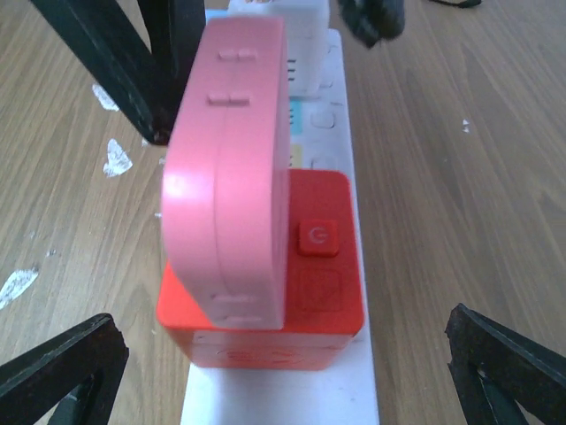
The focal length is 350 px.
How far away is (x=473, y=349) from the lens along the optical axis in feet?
0.27

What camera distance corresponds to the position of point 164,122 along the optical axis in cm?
6.6

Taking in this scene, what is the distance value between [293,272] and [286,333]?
0.02m

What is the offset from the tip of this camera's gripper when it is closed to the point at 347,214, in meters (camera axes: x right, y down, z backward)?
(0.020, -0.033, -0.020)

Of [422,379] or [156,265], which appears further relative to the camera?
[156,265]

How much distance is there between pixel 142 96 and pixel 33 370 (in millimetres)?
54

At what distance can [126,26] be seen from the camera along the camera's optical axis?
64mm

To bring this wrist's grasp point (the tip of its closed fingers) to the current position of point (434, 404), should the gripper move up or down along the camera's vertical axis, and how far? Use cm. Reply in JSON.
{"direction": "down", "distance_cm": 6.1}

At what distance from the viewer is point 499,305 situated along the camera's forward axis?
0.20 metres

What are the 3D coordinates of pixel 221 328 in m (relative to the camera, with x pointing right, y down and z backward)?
(-0.017, 0.031, -0.093)

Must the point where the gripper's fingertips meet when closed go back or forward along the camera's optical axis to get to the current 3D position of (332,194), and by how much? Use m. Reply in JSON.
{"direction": "forward", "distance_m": 0.024}

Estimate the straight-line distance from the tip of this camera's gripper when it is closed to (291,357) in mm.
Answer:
31

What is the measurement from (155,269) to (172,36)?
0.482 feet

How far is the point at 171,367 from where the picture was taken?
16.8 cm

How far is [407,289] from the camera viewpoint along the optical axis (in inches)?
7.92

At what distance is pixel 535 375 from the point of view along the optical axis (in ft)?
0.20

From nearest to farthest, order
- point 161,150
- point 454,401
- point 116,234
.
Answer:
point 454,401
point 116,234
point 161,150

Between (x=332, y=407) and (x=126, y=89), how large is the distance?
134 millimetres

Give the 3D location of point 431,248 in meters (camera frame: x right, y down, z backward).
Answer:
(0.093, 0.022, -0.218)

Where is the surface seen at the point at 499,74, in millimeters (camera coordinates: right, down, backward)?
(207, -134, -330)

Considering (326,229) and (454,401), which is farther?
(454,401)

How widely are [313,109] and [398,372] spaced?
16.6 cm

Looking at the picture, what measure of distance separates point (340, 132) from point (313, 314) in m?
0.15

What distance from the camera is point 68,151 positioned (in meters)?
0.23

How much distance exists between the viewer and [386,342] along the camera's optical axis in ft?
0.60

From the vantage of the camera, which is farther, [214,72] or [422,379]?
[422,379]

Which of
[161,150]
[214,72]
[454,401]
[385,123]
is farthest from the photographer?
[385,123]
